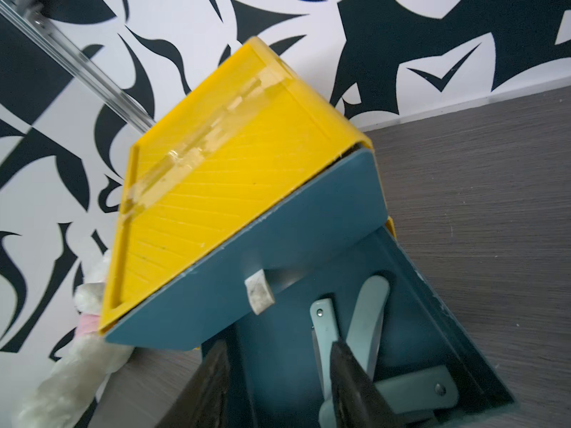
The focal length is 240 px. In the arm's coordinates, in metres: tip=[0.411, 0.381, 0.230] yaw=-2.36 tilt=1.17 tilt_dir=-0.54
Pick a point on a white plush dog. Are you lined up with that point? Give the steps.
White plush dog: at (55, 406)
Where the gripper would land if lowered vertically: (369, 378)
Error right in the image ≈ -0.375 m
Error up in the image ≈ -0.018 m
Image right, in the arm's axes = (cos(yaw), sin(yaw)) = (cos(-2.36), sin(-2.36)) = (-0.710, -0.704)
Image up, in the arm's axes = (-sin(yaw), cos(yaw)) = (0.704, -0.710)
Move = error right × image right + error up × image up = -0.375 × (-0.710, -0.704) + (-0.018) × (0.704, -0.710) = (0.254, 0.277) m
Goal = tip + move = (0.411, 0.381) + (0.254, 0.277) = (0.665, 0.658) m
Length of the move = √(0.254² + 0.277²) = 0.376 m
Lined up (within 0.02 m)? 0.376 ≥ 0.02, so no
